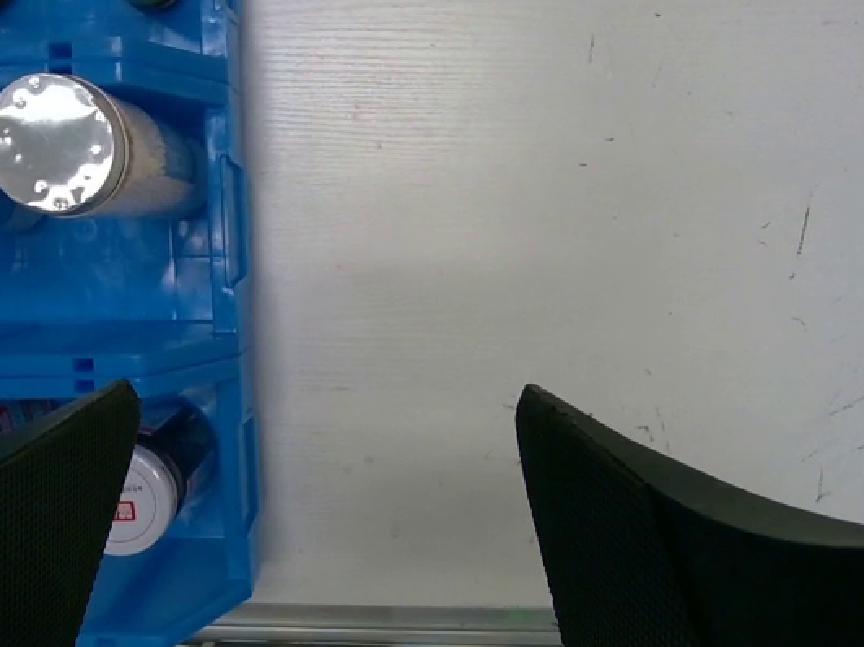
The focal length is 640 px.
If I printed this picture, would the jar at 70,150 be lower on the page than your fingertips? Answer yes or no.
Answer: no
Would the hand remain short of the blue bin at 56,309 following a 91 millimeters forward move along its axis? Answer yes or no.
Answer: yes
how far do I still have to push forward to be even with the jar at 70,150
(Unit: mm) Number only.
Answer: 139
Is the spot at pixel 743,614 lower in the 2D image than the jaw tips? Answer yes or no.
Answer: yes
